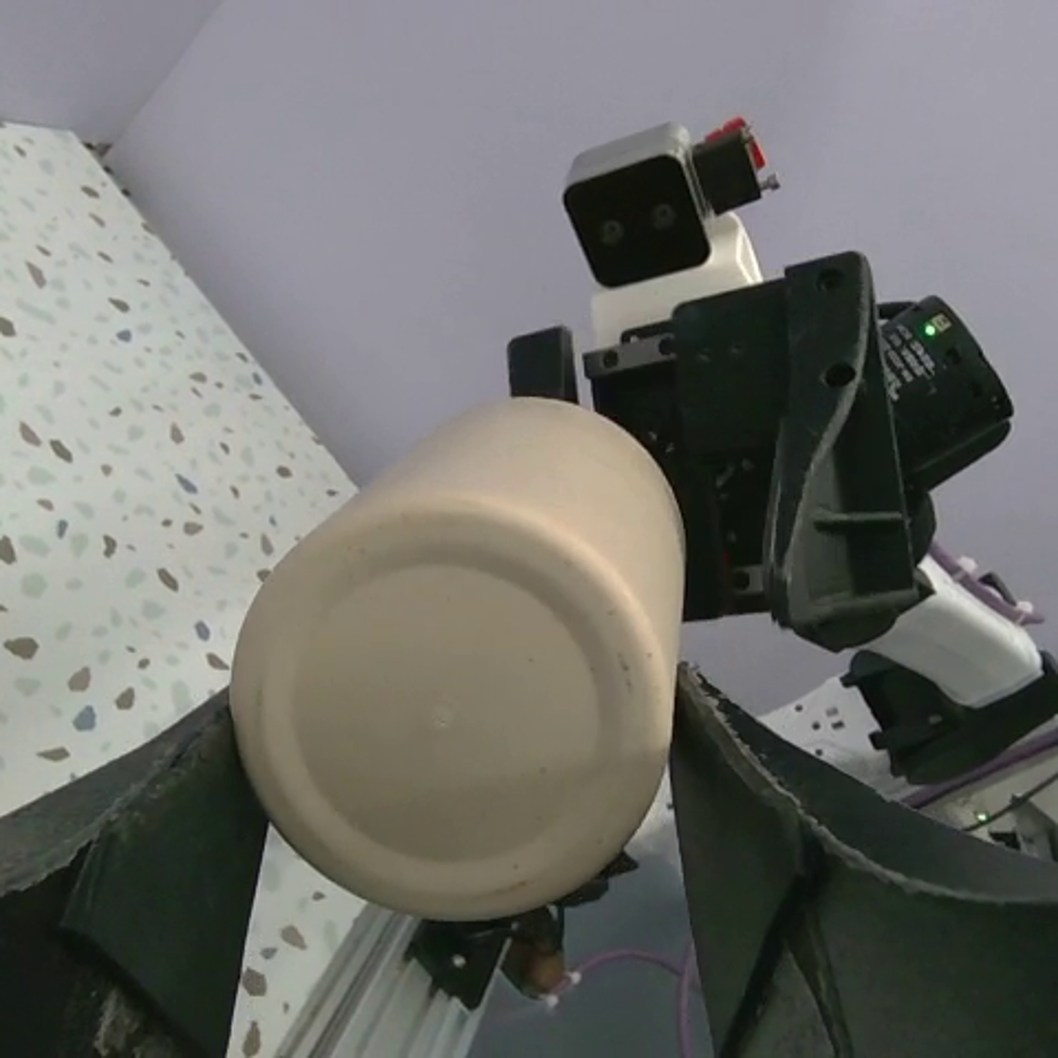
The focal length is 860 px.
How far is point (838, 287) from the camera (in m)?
0.24
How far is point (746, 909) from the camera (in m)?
0.09
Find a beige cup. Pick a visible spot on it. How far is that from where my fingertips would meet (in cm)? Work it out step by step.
Where the fingertips would meet: pixel (477, 678), depth: about 14.8 cm
Beige cup: pixel (455, 666), depth: about 11.2 cm
Forward = object depth - fingertip depth = 11.2 - 14.8 = -3.6 cm
Right of the fingertips: about -0.1 cm
Down from the fingertips: about -0.7 cm
Straight-line distance = sqrt(forward^2 + right^2 + down^2) = sqrt((-3.6)^2 + (-0.1)^2 + (-0.7)^2) = 3.7 cm
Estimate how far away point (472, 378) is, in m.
0.88
